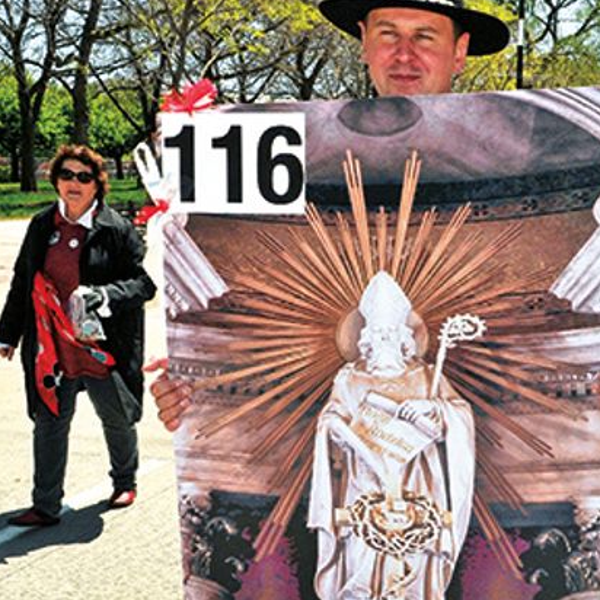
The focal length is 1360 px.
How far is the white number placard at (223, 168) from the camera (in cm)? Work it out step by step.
Edges: (160, 159), (305, 159)
Real span ≈ 30.7 cm
Apparent span = 305 - 160 = 145 px
Distance from the camera = focal length × real span / apparent span = 1360 × 30.7 / 145 = 287.9 cm
